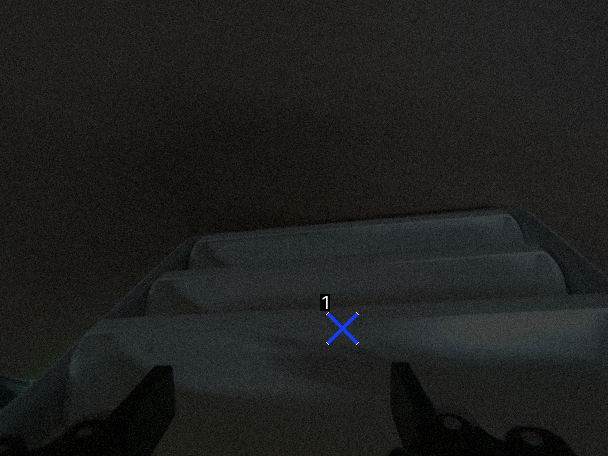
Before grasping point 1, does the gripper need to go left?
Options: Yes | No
No
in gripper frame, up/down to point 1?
Up by 0.8 in
